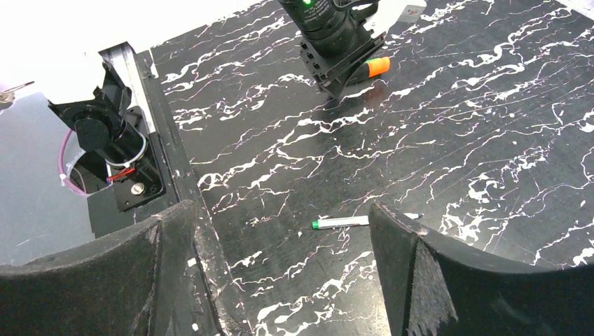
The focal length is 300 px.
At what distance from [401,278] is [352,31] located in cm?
32.6

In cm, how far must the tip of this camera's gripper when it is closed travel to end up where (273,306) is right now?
23.6

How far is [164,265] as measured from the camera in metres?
0.112

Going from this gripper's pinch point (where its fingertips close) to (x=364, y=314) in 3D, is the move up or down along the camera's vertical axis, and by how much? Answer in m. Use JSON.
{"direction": "down", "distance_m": 0.137}

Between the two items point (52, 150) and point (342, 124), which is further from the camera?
point (52, 150)

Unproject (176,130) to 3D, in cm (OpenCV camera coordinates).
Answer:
(-19.8, -6.7, 49.8)

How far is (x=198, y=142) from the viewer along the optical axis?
1.565 feet

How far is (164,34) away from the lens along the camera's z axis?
63.7cm

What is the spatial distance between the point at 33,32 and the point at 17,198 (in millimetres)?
308

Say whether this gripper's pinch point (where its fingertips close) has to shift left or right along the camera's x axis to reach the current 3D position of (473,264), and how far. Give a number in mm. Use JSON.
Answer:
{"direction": "right", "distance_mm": 48}

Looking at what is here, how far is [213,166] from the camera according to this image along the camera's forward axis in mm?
450

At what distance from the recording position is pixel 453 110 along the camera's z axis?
448 millimetres

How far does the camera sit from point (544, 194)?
36.8 centimetres

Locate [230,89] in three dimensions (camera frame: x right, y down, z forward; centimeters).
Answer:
(-11.8, -14.3, 52.9)

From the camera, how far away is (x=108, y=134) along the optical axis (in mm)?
387

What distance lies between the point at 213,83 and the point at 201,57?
0.277ft

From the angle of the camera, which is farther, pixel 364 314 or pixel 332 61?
pixel 332 61

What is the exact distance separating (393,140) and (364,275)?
195 mm

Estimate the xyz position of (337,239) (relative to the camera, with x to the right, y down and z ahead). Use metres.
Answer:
(0.049, 0.084, 0.371)

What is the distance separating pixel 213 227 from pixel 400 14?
0.347 metres

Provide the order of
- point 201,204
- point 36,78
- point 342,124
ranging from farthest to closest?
point 342,124
point 201,204
point 36,78

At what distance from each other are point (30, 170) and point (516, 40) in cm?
83.3

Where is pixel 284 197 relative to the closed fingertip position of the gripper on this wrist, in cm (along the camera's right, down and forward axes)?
(-1.0, 1.7, 26.0)

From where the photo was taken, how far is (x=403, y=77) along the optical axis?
0.492 metres

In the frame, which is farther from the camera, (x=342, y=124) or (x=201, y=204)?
(x=342, y=124)

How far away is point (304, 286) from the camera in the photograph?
1.143 ft

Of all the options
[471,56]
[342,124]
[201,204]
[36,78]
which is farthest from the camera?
[471,56]
